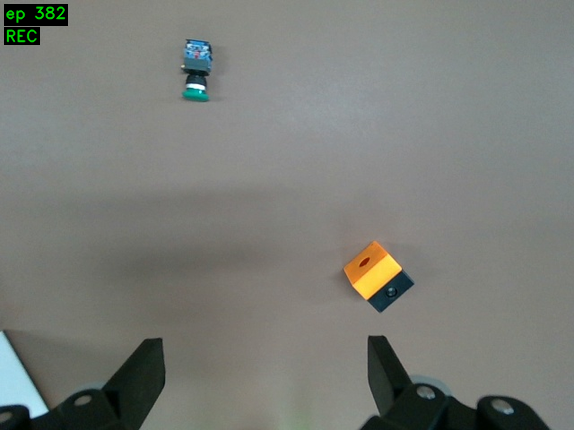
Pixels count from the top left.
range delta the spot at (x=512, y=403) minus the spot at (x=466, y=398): -550 mm
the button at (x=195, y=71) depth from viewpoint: 493 mm
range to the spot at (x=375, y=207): 566 mm
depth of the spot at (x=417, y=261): 588 mm
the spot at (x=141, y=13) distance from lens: 496 mm
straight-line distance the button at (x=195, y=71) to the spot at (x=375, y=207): 343 mm
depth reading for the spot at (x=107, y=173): 539 mm
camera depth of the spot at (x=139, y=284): 577 mm
